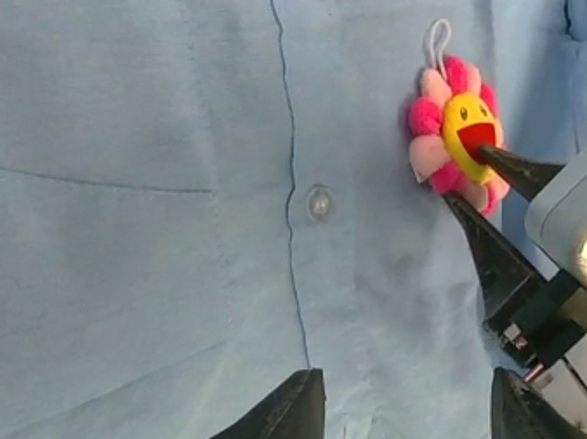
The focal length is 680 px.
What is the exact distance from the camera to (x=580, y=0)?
0.370 metres

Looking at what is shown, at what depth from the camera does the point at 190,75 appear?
197 millimetres

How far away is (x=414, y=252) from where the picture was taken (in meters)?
0.287

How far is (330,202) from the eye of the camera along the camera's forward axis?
0.802ft

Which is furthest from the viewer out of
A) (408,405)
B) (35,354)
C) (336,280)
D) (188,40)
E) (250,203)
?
(408,405)

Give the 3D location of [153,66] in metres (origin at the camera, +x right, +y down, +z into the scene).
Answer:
(-0.035, -0.039, 0.189)

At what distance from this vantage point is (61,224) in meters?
0.172

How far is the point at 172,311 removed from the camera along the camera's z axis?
0.197 metres

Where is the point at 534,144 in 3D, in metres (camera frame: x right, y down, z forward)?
(0.129, -0.041, 0.357)

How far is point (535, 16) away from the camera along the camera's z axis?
354 millimetres

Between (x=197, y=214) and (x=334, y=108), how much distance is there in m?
0.068

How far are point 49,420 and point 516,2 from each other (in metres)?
0.283

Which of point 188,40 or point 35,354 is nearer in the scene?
point 35,354

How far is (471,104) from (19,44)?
18.1 centimetres

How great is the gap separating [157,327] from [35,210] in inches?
1.83

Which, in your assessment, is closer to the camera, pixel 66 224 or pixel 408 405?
pixel 66 224

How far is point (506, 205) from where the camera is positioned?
337 millimetres

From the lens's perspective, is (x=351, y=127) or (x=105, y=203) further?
(x=351, y=127)

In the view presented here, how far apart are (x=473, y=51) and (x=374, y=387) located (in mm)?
158

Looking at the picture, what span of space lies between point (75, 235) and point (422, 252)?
0.524ft

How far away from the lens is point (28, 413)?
6.50 inches

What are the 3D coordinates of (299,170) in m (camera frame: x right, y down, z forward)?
(0.003, -0.016, 0.231)

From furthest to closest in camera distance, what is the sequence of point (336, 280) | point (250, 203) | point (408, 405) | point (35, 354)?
1. point (408, 405)
2. point (336, 280)
3. point (250, 203)
4. point (35, 354)
